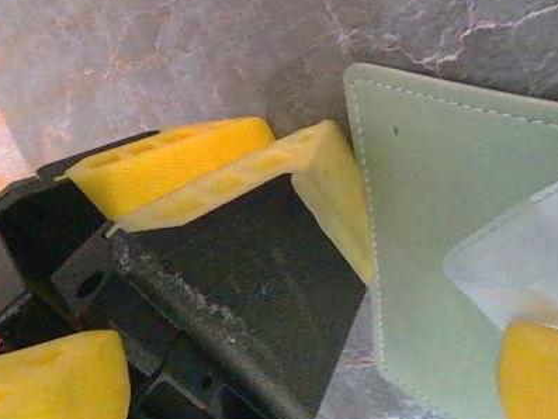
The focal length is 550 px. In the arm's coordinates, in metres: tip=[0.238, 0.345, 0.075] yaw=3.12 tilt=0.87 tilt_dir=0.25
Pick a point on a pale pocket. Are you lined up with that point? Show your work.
Pale pocket: at (551, 231)
Where the gripper would land if lowered straight down: (487, 205)
Gap right in the image ≈ 0.014 m
Gap up in the image ≈ 0.003 m
Image right, in the arm's axes = (cos(yaw), sin(yaw)) = (cos(3.12), sin(3.12)) = (-1.000, 0.022)
Image up, in the arm's axes = (-sin(yaw), cos(yaw)) = (-0.022, -1.000)
Move = gap right * image right + gap up * image up = 0.014 * (-1.000, 0.022) + 0.003 * (-0.022, -1.000) = (-0.014, -0.003) m
New position = tip + move = (0.238, 0.345) + (-0.014, -0.003) = (0.224, 0.342) m
Length of the move = sqrt((-0.014)^2 + (-0.003)^2) = 0.014 m
Lined up (within 0.02 m)? 0.014 < 0.02, so yes
